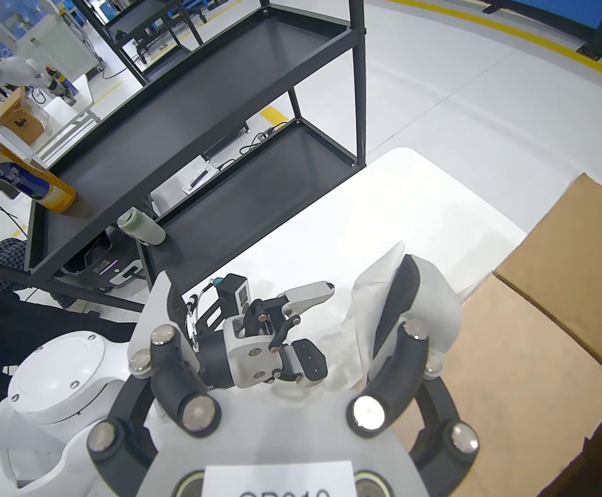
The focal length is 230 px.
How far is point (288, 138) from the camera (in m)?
0.84
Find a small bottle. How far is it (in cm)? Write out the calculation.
Location: (140, 226)
Opposite edges: (134, 238), (149, 217)
Span in the image = sqrt((149 - 134)**2 + (238 - 217)**2) = 26 px
True span ~ 8.1 cm
Depth = focal length * true span / span in the image = 230 * 8.1 / 26 = 71.7 cm
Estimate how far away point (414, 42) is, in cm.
148.9
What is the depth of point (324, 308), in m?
0.36
